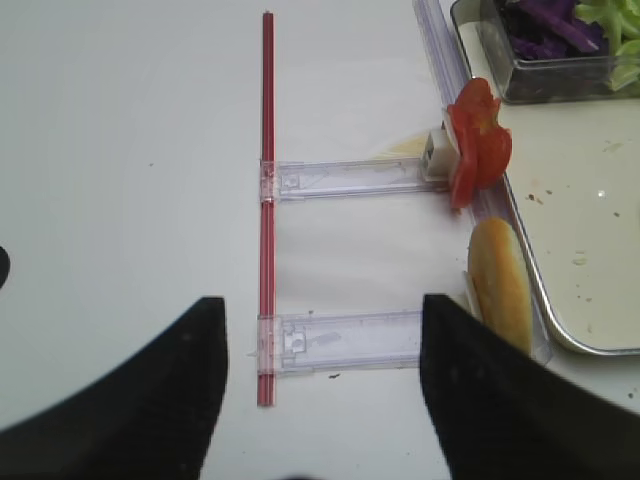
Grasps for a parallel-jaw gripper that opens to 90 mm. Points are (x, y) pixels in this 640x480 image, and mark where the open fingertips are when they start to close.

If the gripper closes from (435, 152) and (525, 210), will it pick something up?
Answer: No

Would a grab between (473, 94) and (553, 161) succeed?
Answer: No

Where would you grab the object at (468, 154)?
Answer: [[438, 111], [499, 193]]

